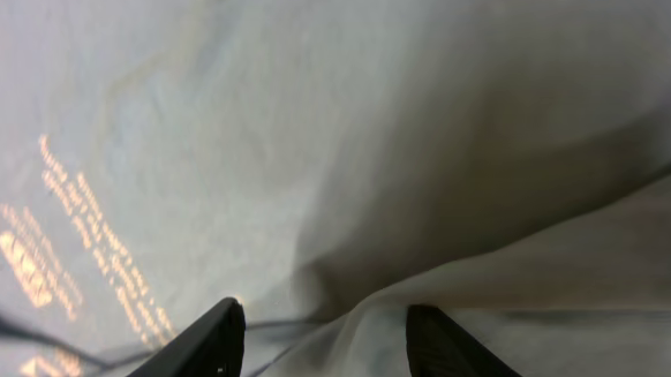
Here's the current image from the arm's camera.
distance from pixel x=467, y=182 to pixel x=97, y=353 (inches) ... 7.8
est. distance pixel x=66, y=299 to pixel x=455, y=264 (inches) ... 7.5
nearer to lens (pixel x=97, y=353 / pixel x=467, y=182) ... pixel x=467, y=182
